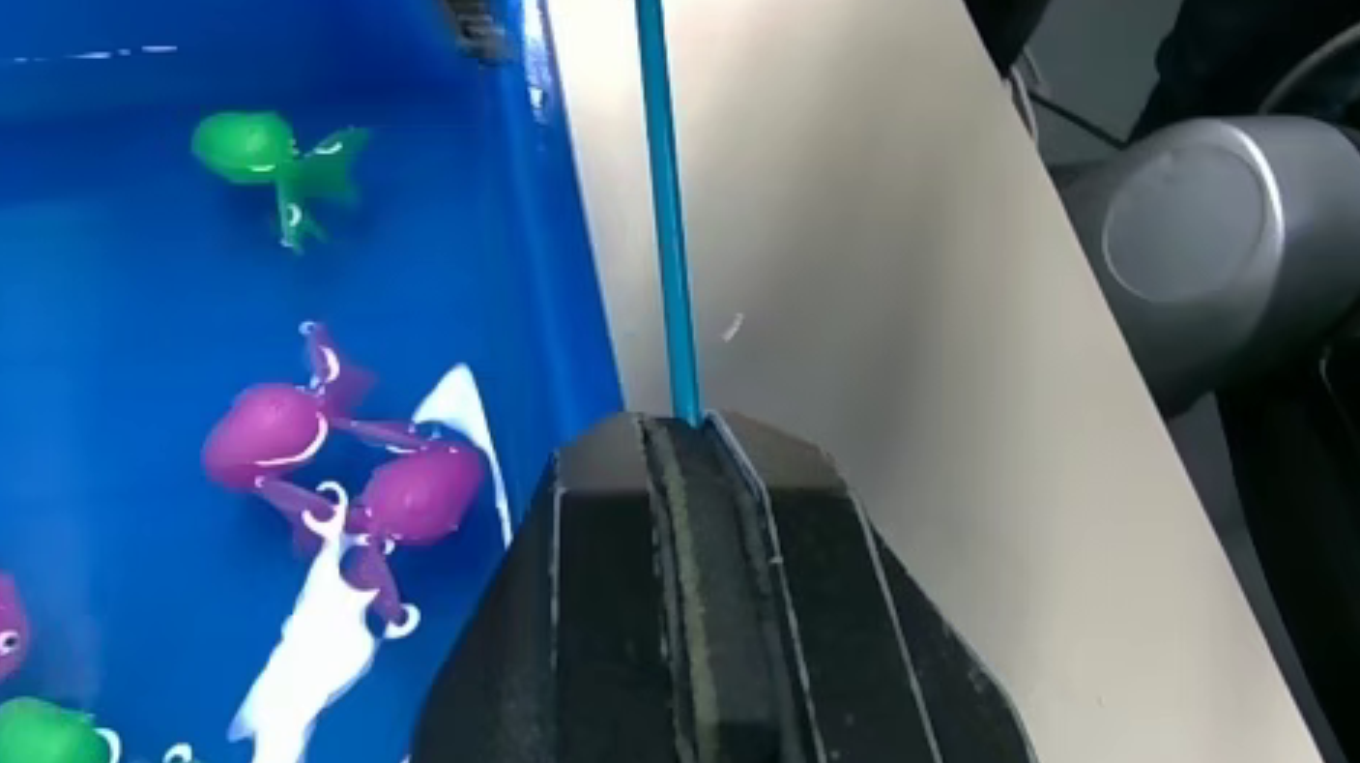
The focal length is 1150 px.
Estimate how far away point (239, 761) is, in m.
0.19
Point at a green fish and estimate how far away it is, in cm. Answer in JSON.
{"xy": [247, 149], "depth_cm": 23.0}
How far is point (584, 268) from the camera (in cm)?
17.7
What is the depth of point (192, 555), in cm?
20.3
